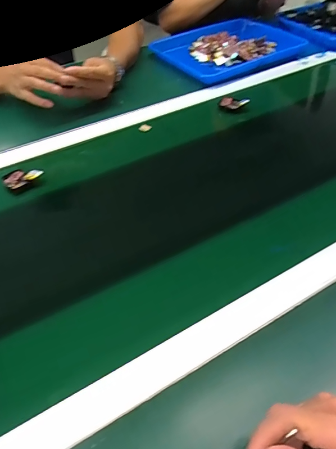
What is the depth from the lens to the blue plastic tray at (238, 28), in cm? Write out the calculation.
Edges: (149, 48), (307, 42)
Physical span parallel to the image plane ≈ 40.1 cm
Apparent span = √((307 - 149)² + (48 - 42)²) = 158 px
Focal length ≈ 350 px
Depth = focal length · physical span / apparent span = 350 · 40.1 / 158 = 88.8 cm
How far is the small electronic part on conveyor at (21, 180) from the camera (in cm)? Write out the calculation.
Edges: (5, 187), (43, 170)
Physical span parallel to the image plane ≈ 6.6 cm
Apparent span = √((43 - 5)² + (187 - 170)²) = 42 px
Depth = focal length · physical span / apparent span = 350 · 6.6 / 42 = 55.0 cm
